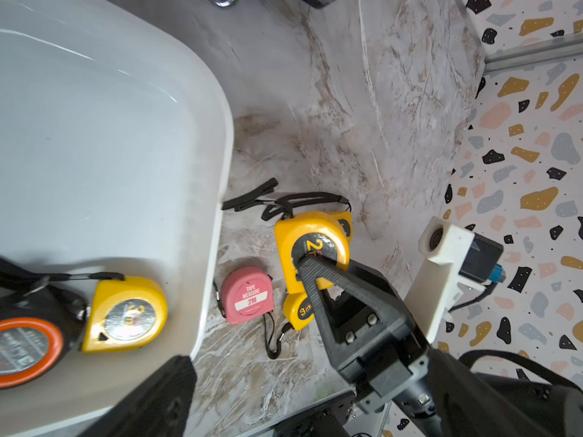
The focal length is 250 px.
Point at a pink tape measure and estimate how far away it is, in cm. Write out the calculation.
Pixel: (246, 299)
Opposite edges: (235, 270), (255, 317)
Apparent size = sqrt((255 - 235)^2 + (317 - 270)^2) = 51 px
Actual size: about 6.0 cm
Distance = focal length * actual size / apparent size = 250 * 6.0 / 51 = 29.4 cm
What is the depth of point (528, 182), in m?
0.52
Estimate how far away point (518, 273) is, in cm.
51.7
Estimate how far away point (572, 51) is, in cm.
47.6
